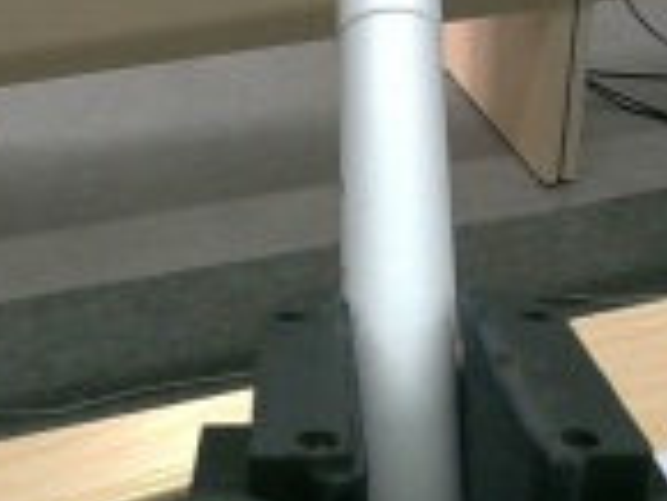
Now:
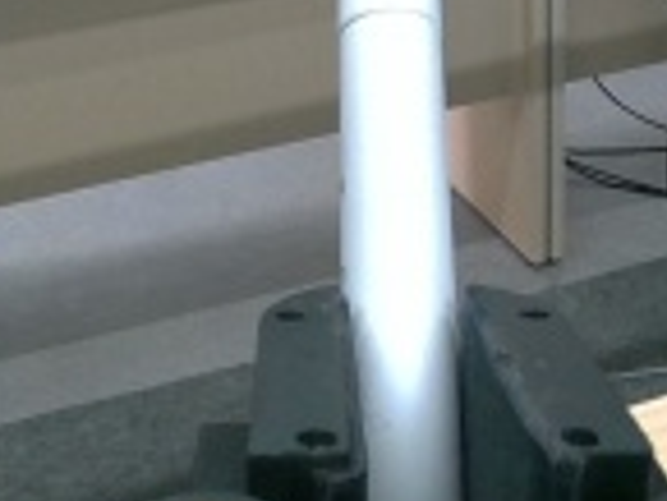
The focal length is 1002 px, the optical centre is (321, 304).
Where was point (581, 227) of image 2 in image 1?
[596, 149]
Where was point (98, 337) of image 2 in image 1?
[108, 223]
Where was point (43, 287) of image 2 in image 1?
[56, 169]
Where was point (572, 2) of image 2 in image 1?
out of view
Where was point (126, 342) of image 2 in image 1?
[135, 229]
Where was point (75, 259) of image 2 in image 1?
[90, 144]
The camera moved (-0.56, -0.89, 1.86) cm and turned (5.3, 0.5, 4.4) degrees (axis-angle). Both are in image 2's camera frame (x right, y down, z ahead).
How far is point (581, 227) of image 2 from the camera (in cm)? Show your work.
Match in image 1: (596, 149)
Lens distortion: small
Corrected for the turn = (596, 149) rotated by (-5.3, -0.5, -4.4) degrees = (575, 223)
Disparity in x = 575 - 581 = -6 px, too small to triangulate
Depth by eye ~ 184.5 cm
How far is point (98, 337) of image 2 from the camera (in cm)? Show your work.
Match in image 1: (108, 223)
Lens distortion: small
Corrected for the turn = (108, 223) rotated by (-5.3, -0.5, -4.4) degrees = (97, 333)
Disparity in y = 333 - 337 = -4 px, too small to triangulate
Depth by eye ~ 175.1 cm
